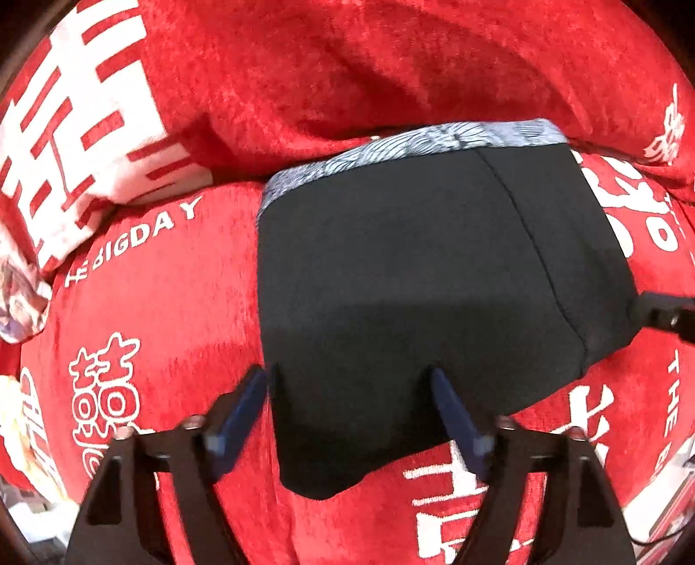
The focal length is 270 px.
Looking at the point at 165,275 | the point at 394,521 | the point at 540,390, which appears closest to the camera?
the point at 540,390

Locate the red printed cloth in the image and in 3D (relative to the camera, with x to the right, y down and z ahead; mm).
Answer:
(182, 329), at (-154, 32, 211)

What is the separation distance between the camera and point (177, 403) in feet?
0.616

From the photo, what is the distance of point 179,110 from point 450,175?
0.219 m

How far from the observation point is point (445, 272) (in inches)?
5.07

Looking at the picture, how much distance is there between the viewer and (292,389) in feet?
0.419

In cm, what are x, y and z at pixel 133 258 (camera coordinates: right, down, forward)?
(-25.1, -4.1, 23.6)

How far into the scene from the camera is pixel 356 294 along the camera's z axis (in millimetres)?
133

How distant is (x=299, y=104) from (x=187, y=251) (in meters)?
0.182

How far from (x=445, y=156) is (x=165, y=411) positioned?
30.5 centimetres

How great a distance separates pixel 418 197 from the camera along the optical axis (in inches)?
5.65

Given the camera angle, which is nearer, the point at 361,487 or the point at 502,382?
the point at 502,382

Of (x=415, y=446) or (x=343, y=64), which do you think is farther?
(x=343, y=64)

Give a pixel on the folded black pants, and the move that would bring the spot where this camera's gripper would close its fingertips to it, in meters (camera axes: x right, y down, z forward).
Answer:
[417,278], offset (0.034, -0.042, 0.000)

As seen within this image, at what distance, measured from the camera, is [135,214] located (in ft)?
0.827

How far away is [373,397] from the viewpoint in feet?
0.385

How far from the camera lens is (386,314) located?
128 millimetres

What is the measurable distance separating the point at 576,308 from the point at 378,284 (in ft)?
0.375

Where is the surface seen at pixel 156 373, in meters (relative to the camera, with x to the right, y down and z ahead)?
(-0.180, 0.074, 0.195)
